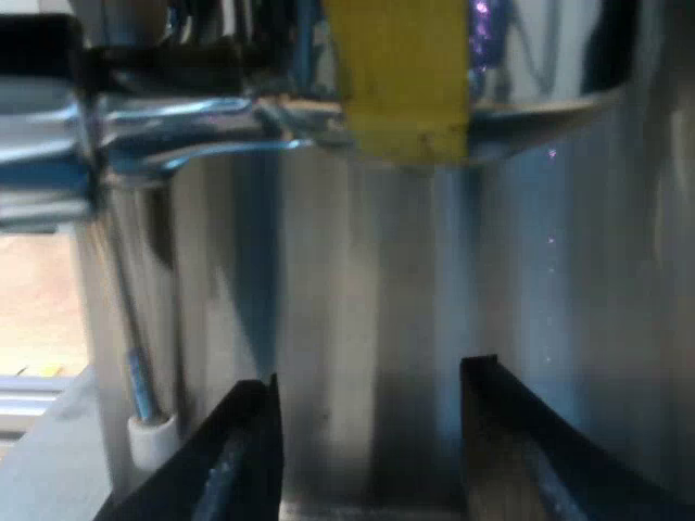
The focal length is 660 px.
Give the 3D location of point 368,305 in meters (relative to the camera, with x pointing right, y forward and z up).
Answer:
(0.003, 0.180, -0.009)

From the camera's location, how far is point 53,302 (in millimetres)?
474

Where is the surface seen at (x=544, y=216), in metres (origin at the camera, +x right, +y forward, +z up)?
(0.047, 0.167, 0.014)

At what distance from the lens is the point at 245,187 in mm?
172

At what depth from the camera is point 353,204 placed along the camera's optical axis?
0.558 ft

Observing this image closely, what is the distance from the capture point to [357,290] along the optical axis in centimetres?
17.8

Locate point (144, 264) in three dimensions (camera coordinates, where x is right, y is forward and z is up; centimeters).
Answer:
(-5.8, 18.1, 0.2)

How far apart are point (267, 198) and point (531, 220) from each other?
0.068m

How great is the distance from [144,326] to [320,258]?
53mm

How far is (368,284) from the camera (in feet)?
0.582

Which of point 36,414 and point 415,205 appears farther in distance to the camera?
point 36,414

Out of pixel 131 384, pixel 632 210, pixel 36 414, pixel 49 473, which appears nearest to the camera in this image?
pixel 632 210

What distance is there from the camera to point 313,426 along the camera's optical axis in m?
0.195

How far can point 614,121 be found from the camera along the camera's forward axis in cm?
15.9

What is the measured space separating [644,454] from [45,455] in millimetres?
202

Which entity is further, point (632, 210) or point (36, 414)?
point (36, 414)

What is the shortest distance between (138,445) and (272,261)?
6.7 centimetres

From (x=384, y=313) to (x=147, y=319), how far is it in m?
0.066

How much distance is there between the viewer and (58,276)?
20.37 inches

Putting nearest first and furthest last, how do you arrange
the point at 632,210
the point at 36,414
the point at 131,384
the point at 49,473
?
the point at 632,210 → the point at 131,384 → the point at 49,473 → the point at 36,414

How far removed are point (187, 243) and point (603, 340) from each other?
0.375 ft

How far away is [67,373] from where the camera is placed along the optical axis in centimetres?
38.6
